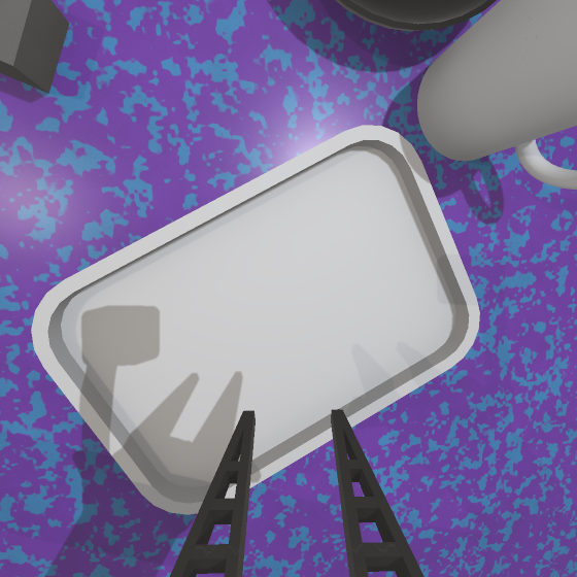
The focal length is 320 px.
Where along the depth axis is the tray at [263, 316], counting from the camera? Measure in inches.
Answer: 7.9 inches
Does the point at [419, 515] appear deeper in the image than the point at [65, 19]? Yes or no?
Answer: yes
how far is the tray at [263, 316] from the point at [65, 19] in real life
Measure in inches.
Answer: 7.3 inches
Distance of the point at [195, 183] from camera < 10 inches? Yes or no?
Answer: yes
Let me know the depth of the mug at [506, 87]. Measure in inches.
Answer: 5.5 inches
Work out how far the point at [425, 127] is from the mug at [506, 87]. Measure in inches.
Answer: 2.4 inches
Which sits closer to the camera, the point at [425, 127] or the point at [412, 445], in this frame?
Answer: the point at [425, 127]
